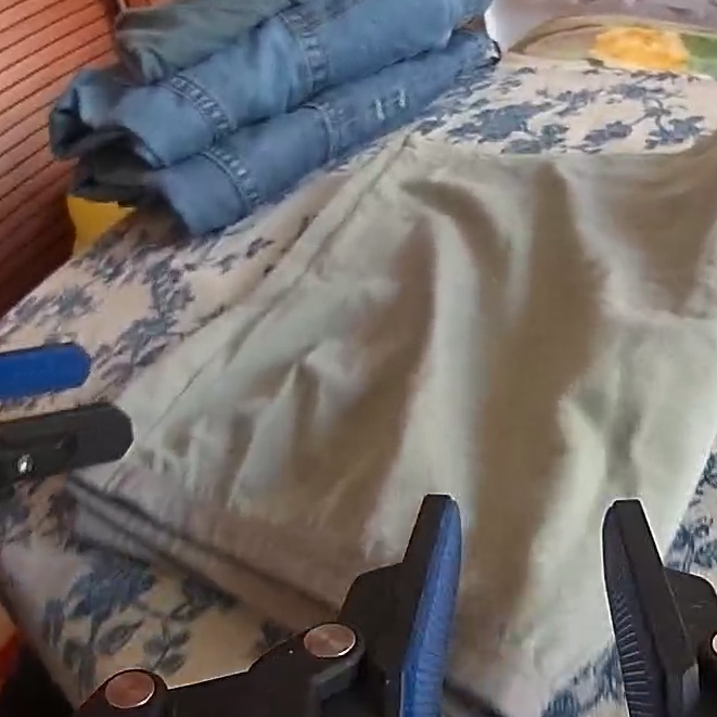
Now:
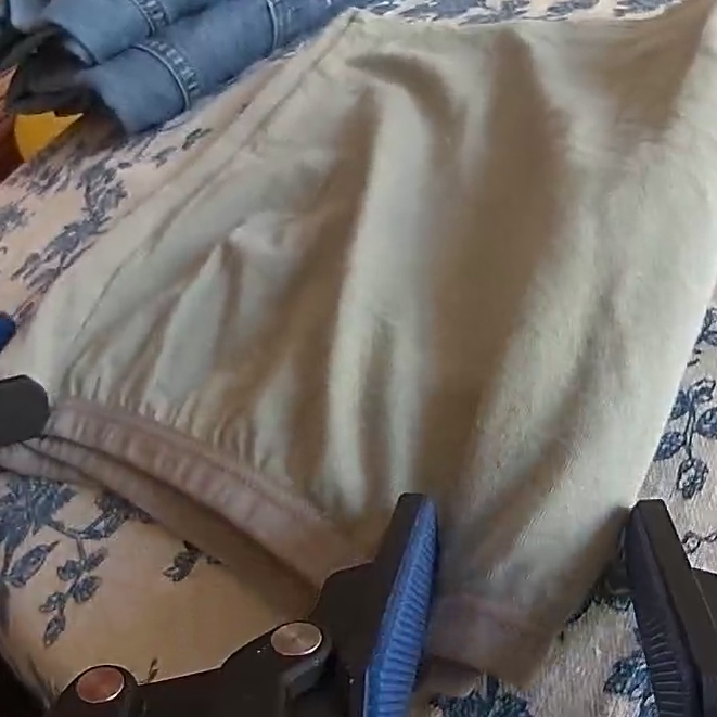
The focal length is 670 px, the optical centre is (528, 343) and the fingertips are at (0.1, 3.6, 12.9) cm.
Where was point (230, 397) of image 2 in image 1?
[306, 505]
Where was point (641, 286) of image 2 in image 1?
[655, 429]
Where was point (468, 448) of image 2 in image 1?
[507, 575]
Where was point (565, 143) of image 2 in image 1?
[599, 296]
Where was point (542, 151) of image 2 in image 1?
[579, 298]
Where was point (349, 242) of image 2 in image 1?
[410, 376]
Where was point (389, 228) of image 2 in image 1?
[444, 364]
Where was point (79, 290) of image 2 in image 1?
[159, 385]
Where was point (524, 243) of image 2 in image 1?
[559, 387]
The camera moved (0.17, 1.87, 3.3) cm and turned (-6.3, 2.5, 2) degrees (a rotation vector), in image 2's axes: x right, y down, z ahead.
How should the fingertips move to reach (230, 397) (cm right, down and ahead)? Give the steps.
Match in image 1: (306, 505)
Lens distortion: too large to triangulate
Estimated depth ~ 15.2 cm
Right of the camera ~ -7.3 cm
Down from the camera ~ 1.3 cm
Offset = (right, down, depth) - fingertips = (-7.3, 1.3, 15.2) - (0.1, 3.6, 12.9) = (-7.4, -2.3, 2.3) cm
Would the fingertips close on that exact spot? no
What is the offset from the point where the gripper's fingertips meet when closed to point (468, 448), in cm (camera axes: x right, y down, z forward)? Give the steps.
Match in image 1: (507, 575)
Lens distortion: too large to triangulate
Estimated depth ~ 12.7 cm
Right of the camera = (x - centre x) * depth / focal length = (468 - 528) * 12.7 / 670 = -1.1 cm
Down from the camera = (y - centre y) * depth / focal length = (448 - 343) * 12.7 / 670 = 2.0 cm
Offset = (right, down, depth) - fingertips = (-1.1, 2.0, 12.7) - (0.1, 3.6, 12.9) = (-1.2, -1.6, -0.2) cm
Would the fingertips close on that exact spot? maybe
